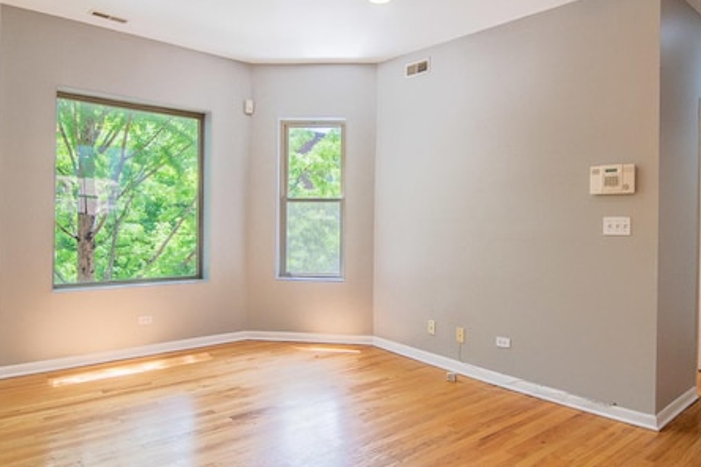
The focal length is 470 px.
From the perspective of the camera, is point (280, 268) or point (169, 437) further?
point (280, 268)

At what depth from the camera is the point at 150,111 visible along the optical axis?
14.5 ft

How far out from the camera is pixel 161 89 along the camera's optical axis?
432 centimetres

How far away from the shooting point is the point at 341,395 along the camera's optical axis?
3.46m

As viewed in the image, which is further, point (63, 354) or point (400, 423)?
point (63, 354)

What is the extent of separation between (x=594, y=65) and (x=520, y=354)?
2143 millimetres

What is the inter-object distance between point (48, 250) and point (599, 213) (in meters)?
4.19

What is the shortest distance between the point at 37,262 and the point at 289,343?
7.70 feet

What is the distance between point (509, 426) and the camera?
3.02 metres

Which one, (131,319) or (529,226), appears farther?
(131,319)

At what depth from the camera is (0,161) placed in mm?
3587

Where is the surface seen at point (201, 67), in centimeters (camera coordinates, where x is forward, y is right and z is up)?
(453, -145, 162)

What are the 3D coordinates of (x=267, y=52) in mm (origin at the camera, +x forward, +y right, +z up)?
(4490, -802, 1747)

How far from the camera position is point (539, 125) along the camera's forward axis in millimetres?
3494

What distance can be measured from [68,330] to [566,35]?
14.8 feet

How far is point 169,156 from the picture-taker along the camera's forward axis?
4.57 m

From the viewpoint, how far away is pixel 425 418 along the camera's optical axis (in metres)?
3.09

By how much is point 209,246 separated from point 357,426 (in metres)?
2.50

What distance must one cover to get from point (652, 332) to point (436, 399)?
146 cm

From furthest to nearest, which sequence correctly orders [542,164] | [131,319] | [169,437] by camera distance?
[131,319] → [542,164] → [169,437]

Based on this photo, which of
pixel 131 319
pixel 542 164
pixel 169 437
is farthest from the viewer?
pixel 131 319

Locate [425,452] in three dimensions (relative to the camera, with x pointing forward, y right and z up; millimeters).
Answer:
(2655, 412, -1202)

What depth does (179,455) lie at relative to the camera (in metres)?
2.57
